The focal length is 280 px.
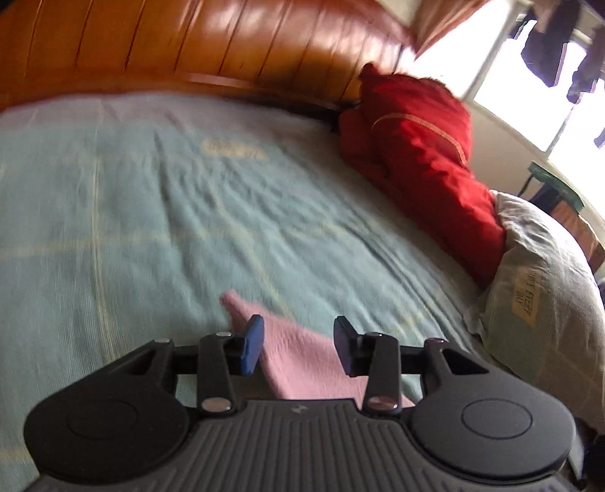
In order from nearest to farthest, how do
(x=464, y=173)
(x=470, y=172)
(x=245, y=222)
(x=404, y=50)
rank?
1. (x=245, y=222)
2. (x=464, y=173)
3. (x=470, y=172)
4. (x=404, y=50)

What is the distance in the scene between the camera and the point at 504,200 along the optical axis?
0.673m

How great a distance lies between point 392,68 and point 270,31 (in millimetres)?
637

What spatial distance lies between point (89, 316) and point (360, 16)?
1093mm

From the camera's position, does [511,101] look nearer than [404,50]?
No

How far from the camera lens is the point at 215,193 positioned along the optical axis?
0.330m

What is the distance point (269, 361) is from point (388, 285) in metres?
0.223

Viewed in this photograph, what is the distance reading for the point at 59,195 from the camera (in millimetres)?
208

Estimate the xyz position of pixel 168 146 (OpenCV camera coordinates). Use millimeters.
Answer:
(-192, -159, 361)

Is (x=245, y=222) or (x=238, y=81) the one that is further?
(x=238, y=81)

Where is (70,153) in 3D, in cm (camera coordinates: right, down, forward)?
(-29.5, -13.2, 25.5)

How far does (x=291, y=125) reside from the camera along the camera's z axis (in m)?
0.715

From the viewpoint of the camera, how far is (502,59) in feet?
4.703

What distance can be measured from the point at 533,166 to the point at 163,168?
6.424 feet

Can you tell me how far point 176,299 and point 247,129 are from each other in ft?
1.508

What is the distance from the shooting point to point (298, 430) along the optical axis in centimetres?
5.0

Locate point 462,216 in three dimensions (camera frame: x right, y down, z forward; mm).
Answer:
(333, -79, 507)

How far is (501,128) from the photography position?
1610 mm

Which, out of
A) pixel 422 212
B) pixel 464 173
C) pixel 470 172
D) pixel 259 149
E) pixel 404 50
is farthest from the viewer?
pixel 404 50

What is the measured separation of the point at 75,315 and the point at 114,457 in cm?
16.7

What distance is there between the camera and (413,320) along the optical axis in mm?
319

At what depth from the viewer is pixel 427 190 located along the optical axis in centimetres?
54.4

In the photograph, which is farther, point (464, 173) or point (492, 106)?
point (492, 106)
